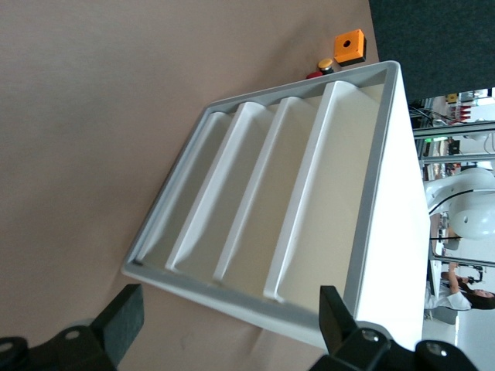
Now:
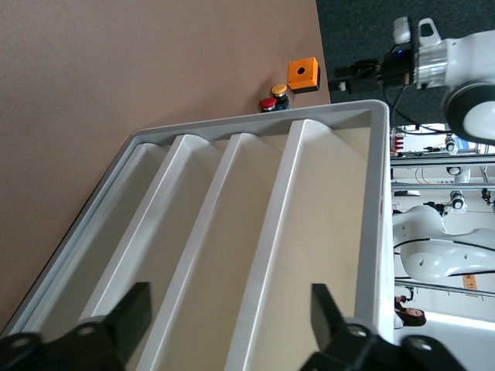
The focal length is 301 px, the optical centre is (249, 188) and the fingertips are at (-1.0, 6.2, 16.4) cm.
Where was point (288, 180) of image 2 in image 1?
[320, 129]
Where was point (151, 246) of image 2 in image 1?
[223, 189]
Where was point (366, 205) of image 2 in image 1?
[374, 144]
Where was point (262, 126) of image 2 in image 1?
[305, 90]
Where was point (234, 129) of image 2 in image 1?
[283, 94]
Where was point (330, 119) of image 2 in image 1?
[356, 79]
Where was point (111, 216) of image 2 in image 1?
[194, 169]
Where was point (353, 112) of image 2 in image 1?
[373, 72]
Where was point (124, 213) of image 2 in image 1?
[203, 166]
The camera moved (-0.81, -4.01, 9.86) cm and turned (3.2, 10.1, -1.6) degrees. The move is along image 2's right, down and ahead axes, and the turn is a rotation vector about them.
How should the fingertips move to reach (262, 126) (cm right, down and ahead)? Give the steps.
Match in image 1: (305, 90)
Lens distortion: small, but there's too little parallax to triangulate reliably
Depth by eye ≈ 28.8 cm
Right of the camera = (x - centre x) * depth / focal length = (262 - 249) * 28.8 / 301 = 1.2 cm
Down from the camera = (y - centre y) * depth / focal length = (126 - 188) * 28.8 / 301 = -5.9 cm
From the fingertips = (right, down, depth) - fingertips = (1.2, -5.9, 28.8) - (-1.0, 6.2, 16.4) = (2.2, -12.1, 12.4) cm
Between the fingers? no
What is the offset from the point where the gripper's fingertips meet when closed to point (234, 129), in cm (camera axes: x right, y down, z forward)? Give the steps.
Match in image 1: (283, 94)
Lens distortion: small
Without the rotation = (283, 94) rotated by (-3.2, -10.1, 1.6) degrees = (232, 113)
Disparity in y = 113 - 129 = -16 px
Pixels from centre = 113 - 188 = -75 px
Depth = (focal length * move down - pixels from centre * move ahead) / disparity = (301 * (-4.01) - (-75) * 9.86) / (-16) = (-1207.01 - (-739.5)) / (-16) = -467.51 / (-16) = 29.2 cm
Right of the camera = (x - centre x) * depth / focal length = (234 - 249) * 29.2 / 301 = -1.5 cm
Down from the camera = (y - centre y) * depth / focal length = (129 - 188) * 29.2 / 301 = -5.7 cm
From the fingertips = (right, down, depth) - fingertips = (-1.5, -5.7, 29.2) - (-1.0, 6.2, 16.4) = (-0.5, -11.9, 12.8) cm
Between the fingers? no
